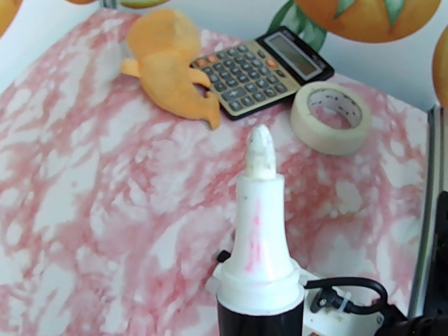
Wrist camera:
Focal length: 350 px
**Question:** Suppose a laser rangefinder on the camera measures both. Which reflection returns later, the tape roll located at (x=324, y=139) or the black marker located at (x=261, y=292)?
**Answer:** The tape roll.

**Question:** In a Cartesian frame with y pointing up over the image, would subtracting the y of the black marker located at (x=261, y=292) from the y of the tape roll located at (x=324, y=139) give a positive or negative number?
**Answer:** Positive.

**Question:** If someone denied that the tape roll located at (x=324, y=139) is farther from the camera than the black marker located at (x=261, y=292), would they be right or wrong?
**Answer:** Wrong.

